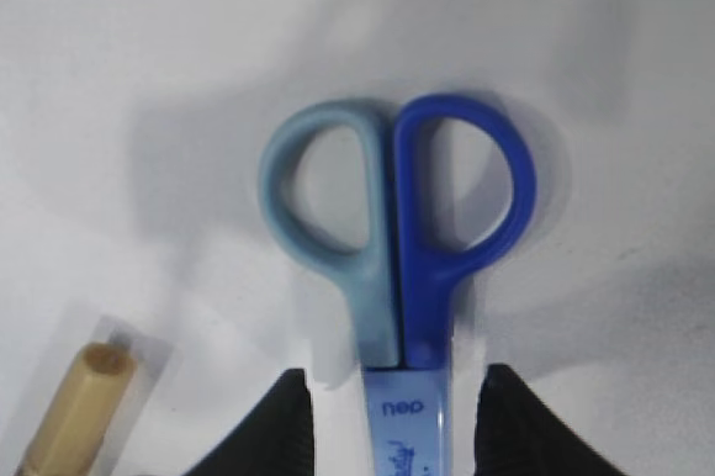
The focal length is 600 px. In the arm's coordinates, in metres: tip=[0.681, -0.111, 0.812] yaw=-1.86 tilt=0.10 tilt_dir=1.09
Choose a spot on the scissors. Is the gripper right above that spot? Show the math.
Scissors: pixel (401, 268)
Where the gripper would land: (392, 373)
Error right in the picture ≈ 0.002 m
Error up in the picture ≈ 0.022 m
Picture right, in the arm's axes = (cos(yaw), sin(yaw)) = (cos(-1.86), sin(-1.86)) = (-0.285, -0.958)
Picture up, in the arm's axes = (-sin(yaw), cos(yaw)) = (0.958, -0.285)
Move = error right · picture right + error up · picture up = 0.002 · (-0.285, -0.958) + 0.022 · (0.958, -0.285) = (0.021, -0.008) m
Goal = tip + move = (0.681, -0.111) + (0.021, -0.008) = (0.702, -0.119) m
Length of the move = √(0.021² + (-0.008)²) = 0.022 m
Lined up (within 0.02 m)? 0.022 ≥ 0.02, so no
